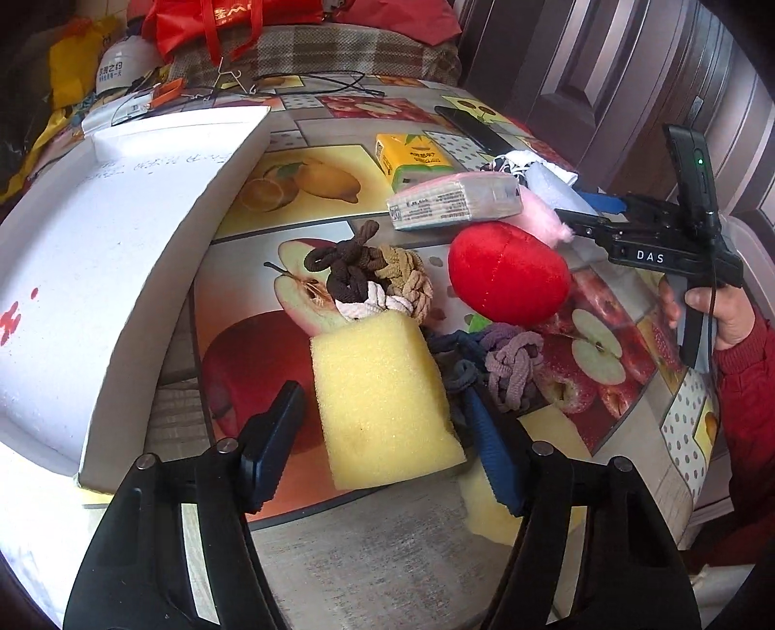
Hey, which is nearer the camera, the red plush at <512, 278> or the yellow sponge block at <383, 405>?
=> the yellow sponge block
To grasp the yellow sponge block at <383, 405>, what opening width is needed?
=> 0.043m
